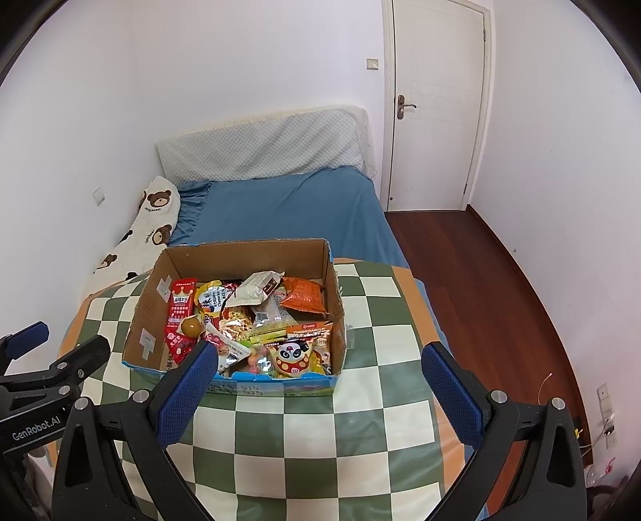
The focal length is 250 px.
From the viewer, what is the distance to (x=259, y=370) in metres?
0.370

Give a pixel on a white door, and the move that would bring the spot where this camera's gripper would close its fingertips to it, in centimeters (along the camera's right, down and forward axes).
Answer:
(436,103), offset (89.4, -131.6, 128.8)

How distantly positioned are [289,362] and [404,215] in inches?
78.89

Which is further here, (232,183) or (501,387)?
(232,183)

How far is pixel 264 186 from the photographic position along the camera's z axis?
56.36 inches

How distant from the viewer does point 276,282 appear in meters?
0.500

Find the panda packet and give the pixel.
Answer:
(294,357)

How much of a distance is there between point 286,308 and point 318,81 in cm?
145.6

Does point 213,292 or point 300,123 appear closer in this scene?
point 213,292

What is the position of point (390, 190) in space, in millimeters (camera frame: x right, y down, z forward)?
(609, -691, 2013)

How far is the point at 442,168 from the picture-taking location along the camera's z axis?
6.112 feet

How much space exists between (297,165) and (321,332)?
4.417 ft

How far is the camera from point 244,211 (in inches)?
49.90

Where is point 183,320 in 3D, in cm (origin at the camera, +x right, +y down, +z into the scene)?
(-26.5, 9.6, 41.6)

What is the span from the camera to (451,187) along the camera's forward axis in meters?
2.015

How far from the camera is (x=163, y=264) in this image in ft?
1.456

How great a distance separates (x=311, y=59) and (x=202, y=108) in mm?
764

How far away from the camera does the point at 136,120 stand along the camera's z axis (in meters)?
1.046

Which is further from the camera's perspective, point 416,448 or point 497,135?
point 497,135
